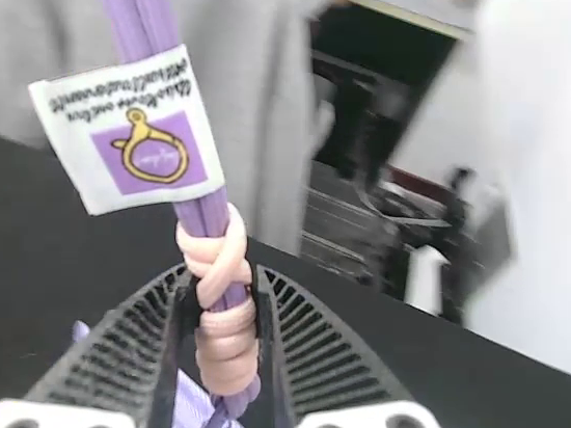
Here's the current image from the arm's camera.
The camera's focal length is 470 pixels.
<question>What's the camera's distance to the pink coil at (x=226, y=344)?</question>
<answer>Roughly 0.13 m.</answer>
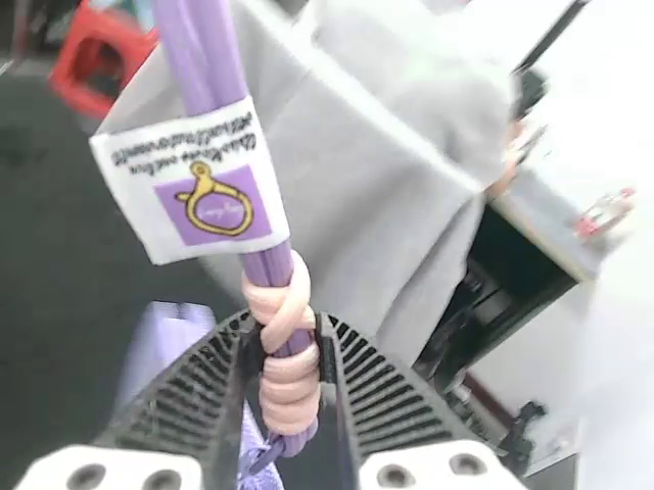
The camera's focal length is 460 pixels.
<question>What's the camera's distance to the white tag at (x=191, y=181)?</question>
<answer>Roughly 0.09 m.</answer>
